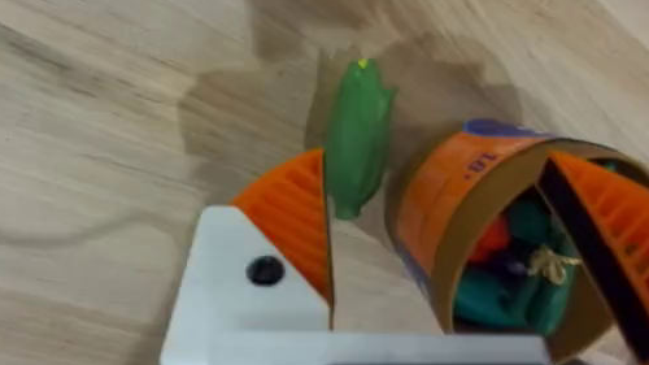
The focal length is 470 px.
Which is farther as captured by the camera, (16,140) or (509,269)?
(509,269)

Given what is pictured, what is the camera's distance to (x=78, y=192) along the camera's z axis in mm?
258

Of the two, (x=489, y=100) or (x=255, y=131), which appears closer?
(x=255, y=131)

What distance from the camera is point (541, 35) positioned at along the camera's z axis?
0.31 m

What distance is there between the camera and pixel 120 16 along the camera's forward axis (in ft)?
0.76

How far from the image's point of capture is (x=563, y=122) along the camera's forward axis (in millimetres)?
344

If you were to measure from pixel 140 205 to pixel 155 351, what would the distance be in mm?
107

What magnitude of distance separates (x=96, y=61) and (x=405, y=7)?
0.17 meters

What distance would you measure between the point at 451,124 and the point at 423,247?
9.7 cm

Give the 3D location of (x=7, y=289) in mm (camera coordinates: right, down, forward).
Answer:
(-179, 60, 268)

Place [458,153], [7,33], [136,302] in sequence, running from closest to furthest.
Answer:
[7,33], [458,153], [136,302]

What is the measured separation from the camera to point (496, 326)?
282mm

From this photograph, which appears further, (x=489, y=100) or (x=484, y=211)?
(x=489, y=100)

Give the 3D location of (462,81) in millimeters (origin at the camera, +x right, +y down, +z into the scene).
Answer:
(89, -66, 305)

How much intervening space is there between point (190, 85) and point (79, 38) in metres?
0.06

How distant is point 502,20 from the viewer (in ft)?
0.97

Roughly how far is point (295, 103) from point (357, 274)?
0.14m

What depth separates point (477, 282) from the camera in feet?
0.93

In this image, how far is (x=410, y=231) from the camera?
28.0cm

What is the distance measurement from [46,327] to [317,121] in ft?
0.67

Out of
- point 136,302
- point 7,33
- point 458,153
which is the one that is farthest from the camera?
point 136,302

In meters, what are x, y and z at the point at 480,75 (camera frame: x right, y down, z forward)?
(0.102, -0.069, 0.307)

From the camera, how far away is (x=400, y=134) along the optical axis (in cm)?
30.6
